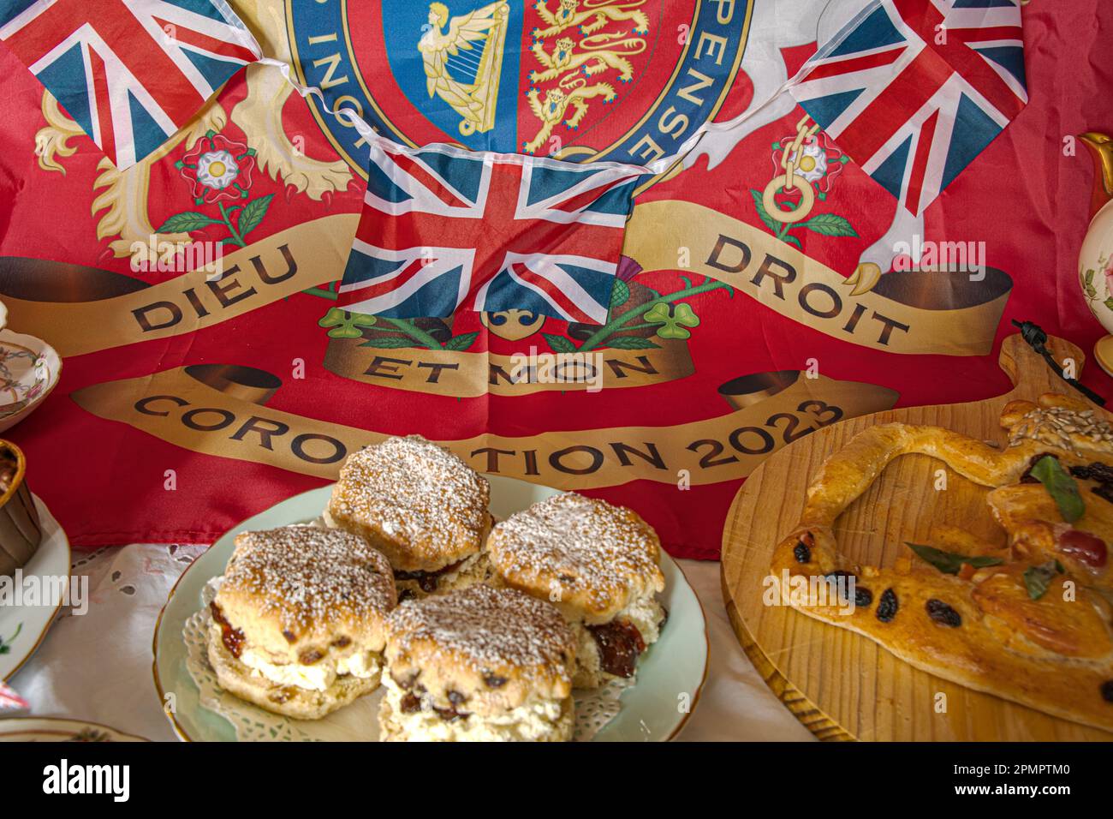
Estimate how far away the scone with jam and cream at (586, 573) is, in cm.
37.0
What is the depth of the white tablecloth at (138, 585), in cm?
39.0
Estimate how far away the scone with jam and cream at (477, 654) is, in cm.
31.6
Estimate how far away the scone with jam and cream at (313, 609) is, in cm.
33.9
